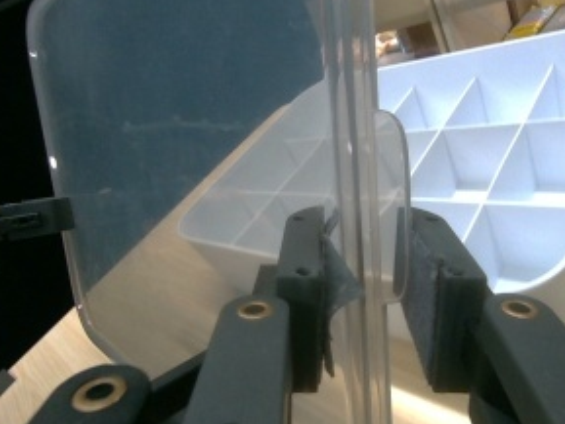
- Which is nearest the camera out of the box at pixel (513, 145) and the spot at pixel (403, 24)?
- the box at pixel (513, 145)
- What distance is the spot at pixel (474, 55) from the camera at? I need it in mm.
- 341 mm
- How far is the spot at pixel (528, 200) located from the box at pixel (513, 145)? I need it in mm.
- 47 mm
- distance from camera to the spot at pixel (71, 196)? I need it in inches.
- 12.2 in
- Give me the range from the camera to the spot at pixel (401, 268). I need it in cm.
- 8.8 cm
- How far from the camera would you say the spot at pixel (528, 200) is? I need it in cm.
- 28.7 cm
